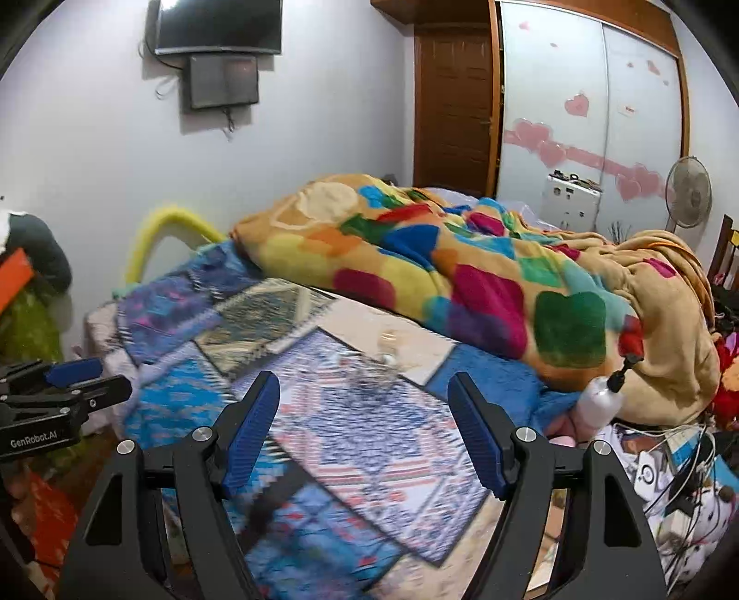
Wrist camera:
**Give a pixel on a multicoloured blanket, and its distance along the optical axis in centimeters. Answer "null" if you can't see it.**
x=462, y=281, 47.4 centimetres

